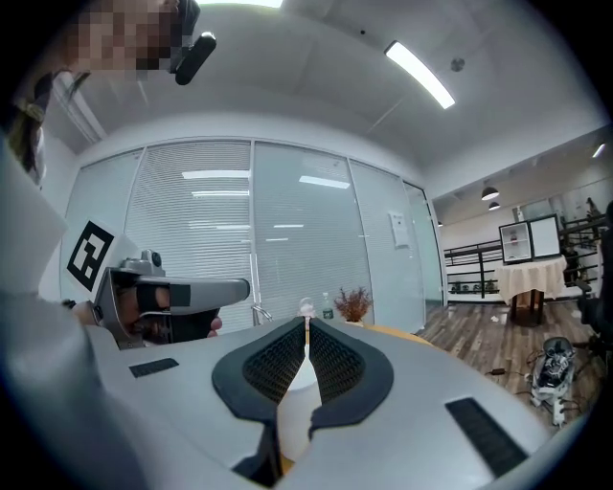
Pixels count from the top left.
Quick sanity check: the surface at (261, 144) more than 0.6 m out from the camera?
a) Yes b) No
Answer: a
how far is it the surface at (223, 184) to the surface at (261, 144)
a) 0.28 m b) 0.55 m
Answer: b
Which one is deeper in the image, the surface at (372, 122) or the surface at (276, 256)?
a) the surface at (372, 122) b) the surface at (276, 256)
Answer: a
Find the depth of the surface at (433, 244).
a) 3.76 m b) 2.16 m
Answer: b
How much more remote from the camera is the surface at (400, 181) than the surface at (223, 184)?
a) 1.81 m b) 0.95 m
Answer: b
